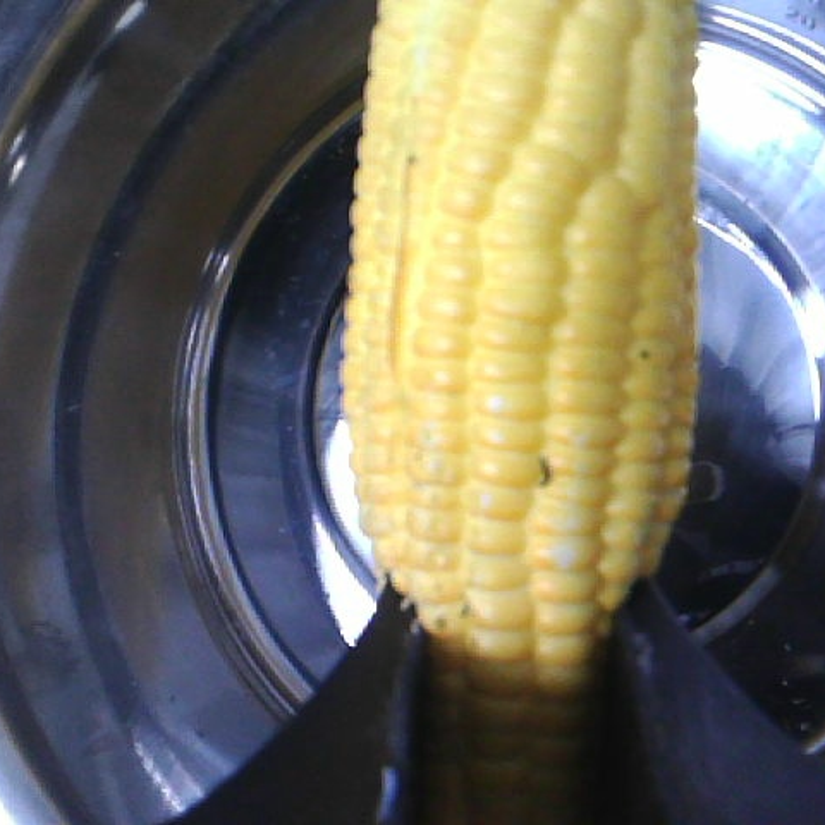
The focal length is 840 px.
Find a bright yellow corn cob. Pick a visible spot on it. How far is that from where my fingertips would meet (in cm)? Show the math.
Where the fingertips would meet: at (496, 623), depth ≈ 11.7 cm
Bright yellow corn cob: at (521, 361), depth ≈ 8.4 cm
Ahead = object depth − fingertip depth = 8.4 − 11.7 = -3.3 cm
Right of the fingertips ≈ 0.2 cm
Down from the fingertips ≈ -3.5 cm
Straight-line distance = √(ahead² + right² + down²) = √((-3.3)² + 0.2² + (-3.5)²) = 4.8 cm
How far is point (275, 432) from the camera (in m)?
0.221
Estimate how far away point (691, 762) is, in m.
0.069
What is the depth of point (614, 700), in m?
0.079
